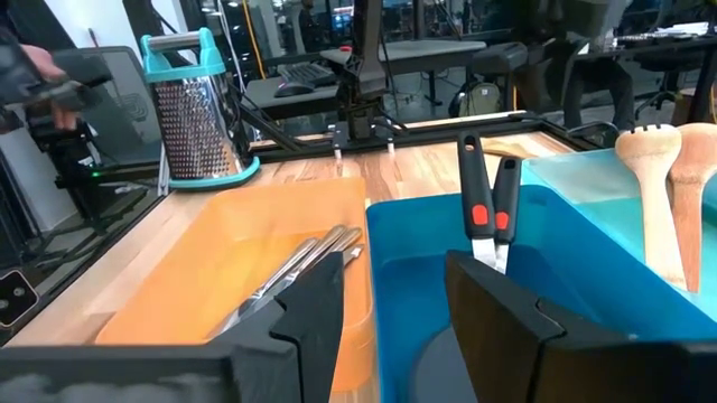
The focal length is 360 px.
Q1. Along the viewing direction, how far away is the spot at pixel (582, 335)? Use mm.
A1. 60

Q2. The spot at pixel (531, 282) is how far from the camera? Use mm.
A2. 340

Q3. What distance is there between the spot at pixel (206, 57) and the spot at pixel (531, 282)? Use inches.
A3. 22.9

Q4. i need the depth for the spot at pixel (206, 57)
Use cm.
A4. 59.9

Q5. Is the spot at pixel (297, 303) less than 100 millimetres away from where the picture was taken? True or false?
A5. true

